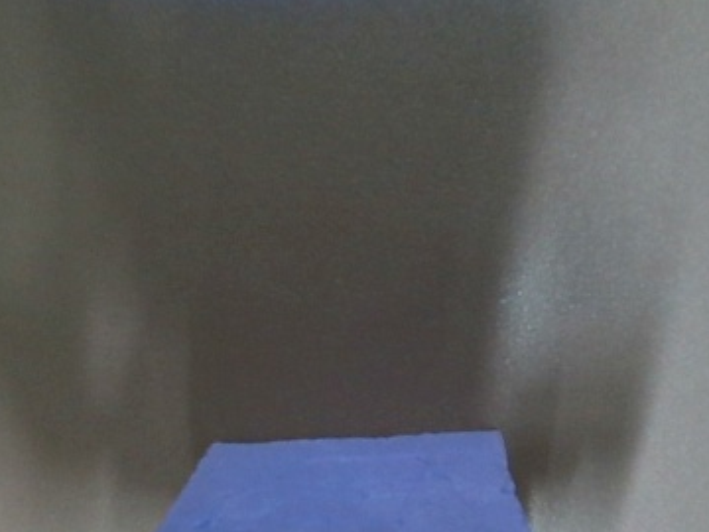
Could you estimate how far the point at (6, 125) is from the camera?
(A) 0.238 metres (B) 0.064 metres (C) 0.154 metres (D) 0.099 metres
C
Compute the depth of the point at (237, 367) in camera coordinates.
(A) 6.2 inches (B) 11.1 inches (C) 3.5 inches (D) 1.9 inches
A
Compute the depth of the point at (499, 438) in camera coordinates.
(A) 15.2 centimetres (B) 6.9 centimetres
A
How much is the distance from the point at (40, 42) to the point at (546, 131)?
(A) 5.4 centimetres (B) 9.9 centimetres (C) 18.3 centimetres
B
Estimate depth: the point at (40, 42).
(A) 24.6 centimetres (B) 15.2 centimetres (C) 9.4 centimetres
B
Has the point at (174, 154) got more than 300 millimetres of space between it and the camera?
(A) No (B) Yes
A
